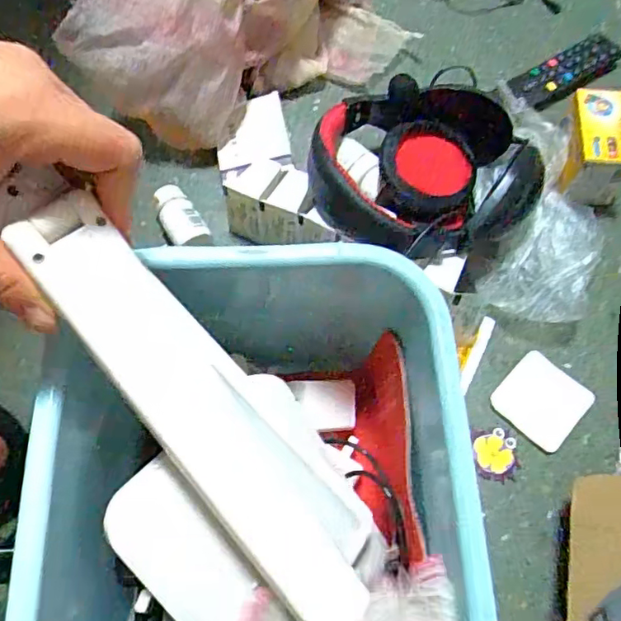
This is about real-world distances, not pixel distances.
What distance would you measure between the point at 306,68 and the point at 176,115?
14.7 cm

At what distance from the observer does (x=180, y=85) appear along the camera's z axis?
0.488 meters

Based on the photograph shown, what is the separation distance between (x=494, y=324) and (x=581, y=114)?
20.7 cm

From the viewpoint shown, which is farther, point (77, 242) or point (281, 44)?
point (281, 44)

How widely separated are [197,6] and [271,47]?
0.288ft

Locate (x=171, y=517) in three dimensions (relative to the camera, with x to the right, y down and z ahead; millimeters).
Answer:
(-69, 102, 280)

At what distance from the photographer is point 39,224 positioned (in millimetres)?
223

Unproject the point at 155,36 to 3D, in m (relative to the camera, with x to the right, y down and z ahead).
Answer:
(-0.128, -0.227, 0.475)

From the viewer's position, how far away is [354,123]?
1.638 feet

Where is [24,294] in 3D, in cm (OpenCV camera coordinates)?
(-11.3, -0.6, 22.6)

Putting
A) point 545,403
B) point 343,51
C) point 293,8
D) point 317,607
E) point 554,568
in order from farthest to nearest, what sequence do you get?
point 343,51, point 293,8, point 545,403, point 554,568, point 317,607

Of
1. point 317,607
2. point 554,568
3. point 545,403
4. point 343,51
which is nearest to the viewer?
point 317,607

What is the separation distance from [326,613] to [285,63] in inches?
18.67

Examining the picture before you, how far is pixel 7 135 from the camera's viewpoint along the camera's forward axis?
199 mm

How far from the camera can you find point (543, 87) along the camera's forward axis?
22.26 inches

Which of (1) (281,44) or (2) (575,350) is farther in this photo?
(1) (281,44)

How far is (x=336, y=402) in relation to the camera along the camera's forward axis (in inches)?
15.80

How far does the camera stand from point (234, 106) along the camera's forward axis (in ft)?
1.732

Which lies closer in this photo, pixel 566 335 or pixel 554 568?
pixel 554 568

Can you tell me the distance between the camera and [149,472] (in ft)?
0.919

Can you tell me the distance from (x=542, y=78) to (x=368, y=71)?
6.92 inches

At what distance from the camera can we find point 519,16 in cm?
62.4

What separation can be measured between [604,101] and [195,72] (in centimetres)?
36.0
